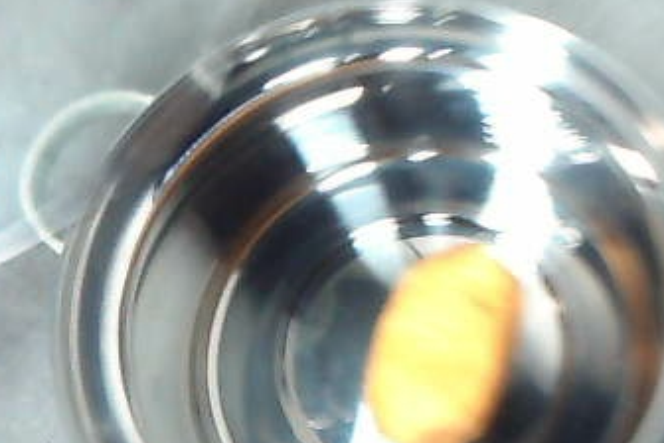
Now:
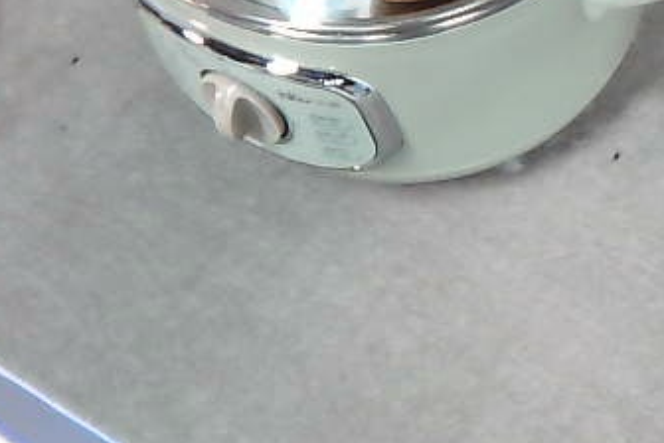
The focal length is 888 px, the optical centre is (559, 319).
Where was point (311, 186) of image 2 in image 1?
out of view
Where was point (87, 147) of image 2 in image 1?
out of view
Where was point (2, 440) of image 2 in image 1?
out of view
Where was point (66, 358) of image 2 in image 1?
out of view
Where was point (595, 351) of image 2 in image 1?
out of view
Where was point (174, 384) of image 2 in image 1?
out of view
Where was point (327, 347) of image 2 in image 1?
out of view
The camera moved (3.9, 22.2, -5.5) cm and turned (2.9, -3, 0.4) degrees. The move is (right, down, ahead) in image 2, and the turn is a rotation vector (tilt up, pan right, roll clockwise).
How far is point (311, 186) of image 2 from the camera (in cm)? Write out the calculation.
Same point in image 1: out of view, so can't triangulate
Depth: about 46.5 cm
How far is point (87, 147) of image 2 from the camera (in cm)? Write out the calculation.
Same point in image 1: out of view, so can't triangulate
Depth: about 47.2 cm
